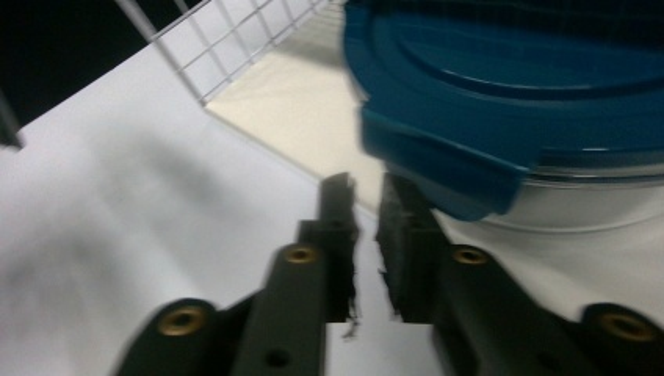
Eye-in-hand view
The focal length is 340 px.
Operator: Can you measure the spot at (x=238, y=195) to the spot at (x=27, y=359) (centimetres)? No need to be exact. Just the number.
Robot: 14
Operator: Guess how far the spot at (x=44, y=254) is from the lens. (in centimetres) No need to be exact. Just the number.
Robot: 23
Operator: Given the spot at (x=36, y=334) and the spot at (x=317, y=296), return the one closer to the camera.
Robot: spot at (x=317, y=296)
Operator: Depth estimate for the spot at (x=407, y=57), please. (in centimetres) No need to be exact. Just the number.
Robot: 12
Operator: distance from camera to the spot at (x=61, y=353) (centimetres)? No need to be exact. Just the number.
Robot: 18
